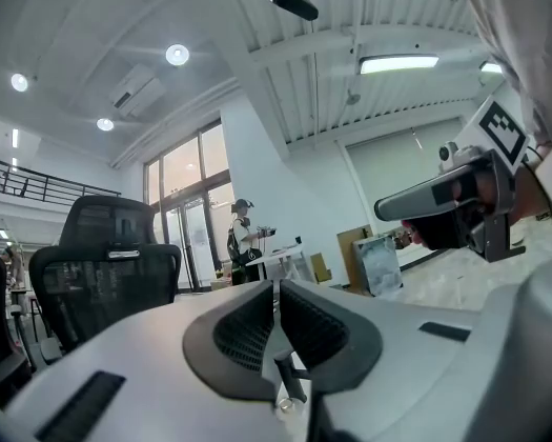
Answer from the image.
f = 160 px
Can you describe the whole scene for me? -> This is a fisheye view of a bright indoor space with white walls, a high ceiling and tall windows. A black mesh-backed office chair is on the left, and someone wearing a cap is by a white table further back. On the right, a hand holds a grey and black device with a black-and-white patterned marker near it.
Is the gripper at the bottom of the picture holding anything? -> No, nothing appears to be held.
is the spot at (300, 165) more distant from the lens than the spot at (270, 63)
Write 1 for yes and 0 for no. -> 1
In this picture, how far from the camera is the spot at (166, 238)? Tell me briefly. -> Looks like 12.6 ft.
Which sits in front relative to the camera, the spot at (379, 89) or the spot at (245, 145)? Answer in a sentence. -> The spot at (379, 89) is closest.
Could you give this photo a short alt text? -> Wide-angle gripper view of a bright, high-ceilinged workspace
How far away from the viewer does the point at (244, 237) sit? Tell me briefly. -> 6.6 ft from the camera.
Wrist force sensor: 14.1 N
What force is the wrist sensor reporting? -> 14.1 N
